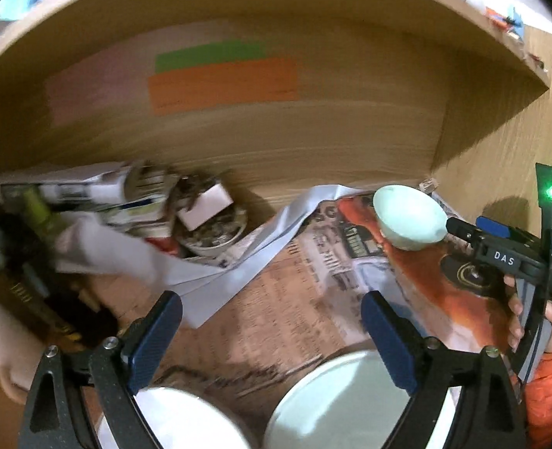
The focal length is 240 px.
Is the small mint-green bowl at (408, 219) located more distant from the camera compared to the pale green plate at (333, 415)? yep
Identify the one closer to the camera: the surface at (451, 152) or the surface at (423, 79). The surface at (423, 79) is closer.
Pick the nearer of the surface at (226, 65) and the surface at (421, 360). I'd say the surface at (421, 360).
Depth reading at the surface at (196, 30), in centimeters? Looks like 21.4 centimeters.
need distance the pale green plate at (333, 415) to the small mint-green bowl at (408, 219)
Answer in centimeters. Straight line: 35.9 centimeters.
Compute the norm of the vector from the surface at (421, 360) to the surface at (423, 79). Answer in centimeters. Straight line: 44.4 centimeters.
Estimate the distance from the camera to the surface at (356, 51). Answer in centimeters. That's 26.8 centimeters.
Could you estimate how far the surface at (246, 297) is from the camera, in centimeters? Somewhere near 29.8 centimeters.
